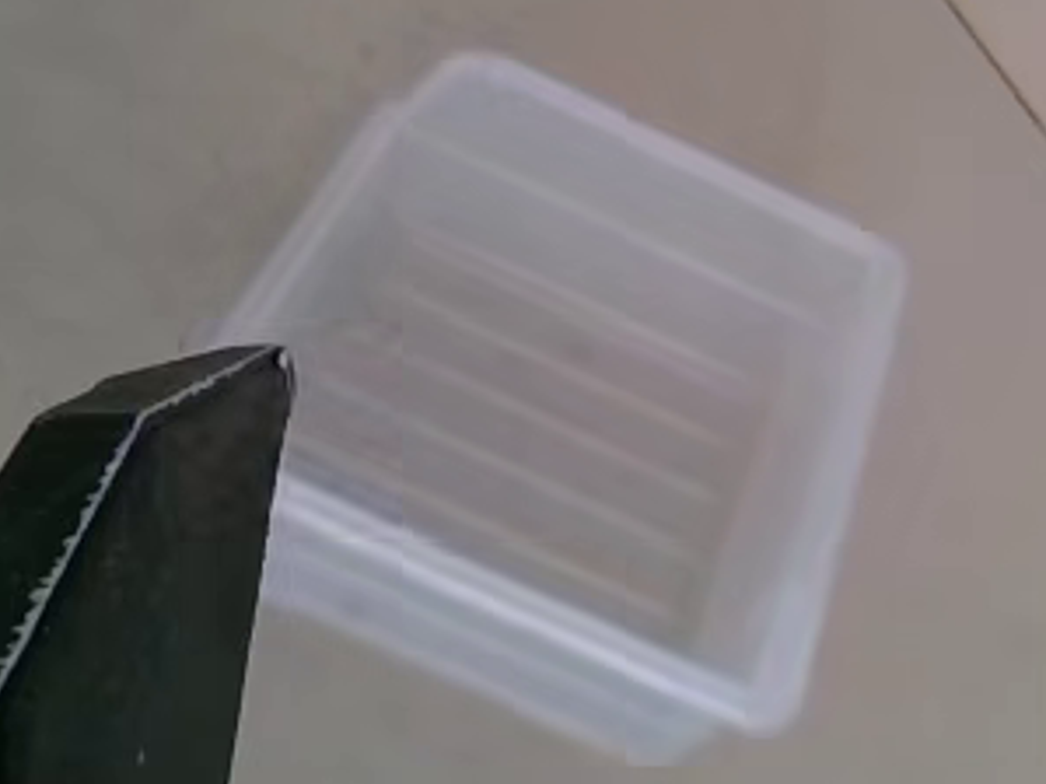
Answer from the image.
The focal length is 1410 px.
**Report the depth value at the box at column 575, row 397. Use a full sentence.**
Relative to the camera, the box at column 575, row 397 sits at a depth of 28.0 cm.

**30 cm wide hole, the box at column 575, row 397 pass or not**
Yep.

